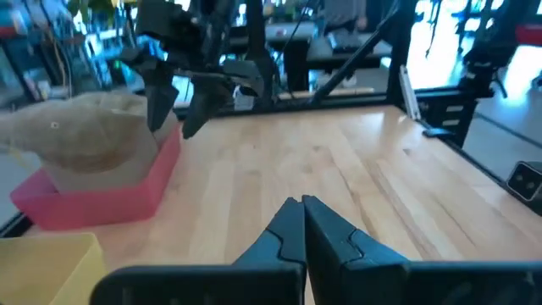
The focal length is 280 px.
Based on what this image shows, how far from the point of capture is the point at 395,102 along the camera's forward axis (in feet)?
2.478

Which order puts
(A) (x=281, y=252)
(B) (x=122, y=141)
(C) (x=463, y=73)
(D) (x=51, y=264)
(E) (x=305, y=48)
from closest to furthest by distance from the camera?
1. (A) (x=281, y=252)
2. (D) (x=51, y=264)
3. (B) (x=122, y=141)
4. (C) (x=463, y=73)
5. (E) (x=305, y=48)

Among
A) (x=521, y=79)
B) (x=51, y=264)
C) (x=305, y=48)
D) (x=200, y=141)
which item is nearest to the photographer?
(x=51, y=264)

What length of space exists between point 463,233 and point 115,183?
48.9 cm

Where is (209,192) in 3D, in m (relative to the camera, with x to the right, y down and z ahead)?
(-0.107, 0.063, 0.462)

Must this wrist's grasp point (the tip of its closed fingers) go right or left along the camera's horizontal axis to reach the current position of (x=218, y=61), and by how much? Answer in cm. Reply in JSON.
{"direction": "left", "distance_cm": 7.5}

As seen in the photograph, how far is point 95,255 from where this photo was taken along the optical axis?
0.936ft

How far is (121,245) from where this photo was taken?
0.370m

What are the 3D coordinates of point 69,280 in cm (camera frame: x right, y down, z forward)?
(-18.5, 11.3, 24.6)

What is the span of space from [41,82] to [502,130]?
16.711 ft

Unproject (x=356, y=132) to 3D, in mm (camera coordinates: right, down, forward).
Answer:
(191, -52, 625)

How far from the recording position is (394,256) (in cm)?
6.2

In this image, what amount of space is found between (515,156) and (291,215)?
2462 millimetres

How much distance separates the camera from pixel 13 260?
1.008ft

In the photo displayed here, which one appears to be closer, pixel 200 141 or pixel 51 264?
pixel 51 264

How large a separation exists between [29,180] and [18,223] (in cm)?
6.3

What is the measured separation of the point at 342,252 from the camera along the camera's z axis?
6.3 centimetres

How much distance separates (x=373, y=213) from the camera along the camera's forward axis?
15.51 inches

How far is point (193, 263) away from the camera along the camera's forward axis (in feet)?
1.107

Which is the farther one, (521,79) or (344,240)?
(521,79)

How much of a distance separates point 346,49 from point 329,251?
45.39 inches

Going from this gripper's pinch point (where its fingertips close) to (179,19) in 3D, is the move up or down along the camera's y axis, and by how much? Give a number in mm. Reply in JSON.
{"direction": "up", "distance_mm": 154}

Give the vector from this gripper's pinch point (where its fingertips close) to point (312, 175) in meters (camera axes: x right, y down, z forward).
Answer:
(0.058, 0.017, 0.376)

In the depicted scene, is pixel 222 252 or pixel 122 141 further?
pixel 122 141

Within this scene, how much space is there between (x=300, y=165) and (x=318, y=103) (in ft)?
0.981

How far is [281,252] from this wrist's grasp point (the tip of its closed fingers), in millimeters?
48

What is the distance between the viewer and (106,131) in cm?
37.2
